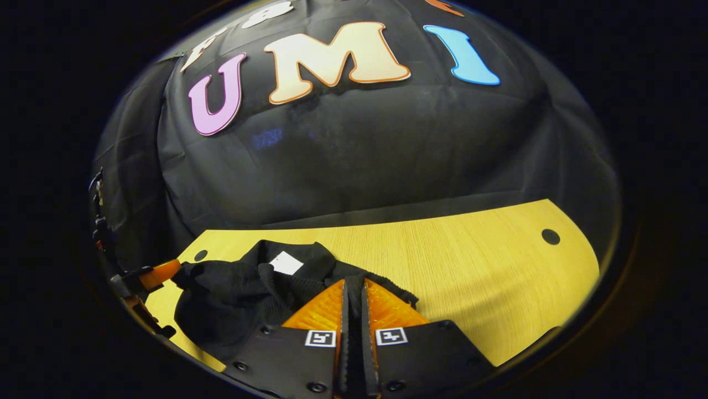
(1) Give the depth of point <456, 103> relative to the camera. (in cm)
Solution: 29.9 cm
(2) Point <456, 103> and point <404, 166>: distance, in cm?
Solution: 23.3 cm
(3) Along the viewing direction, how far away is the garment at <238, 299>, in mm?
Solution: 191 mm
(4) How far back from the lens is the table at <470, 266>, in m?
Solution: 0.203 m
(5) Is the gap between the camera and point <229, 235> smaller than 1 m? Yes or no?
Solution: yes
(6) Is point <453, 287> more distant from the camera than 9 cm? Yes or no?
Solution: yes
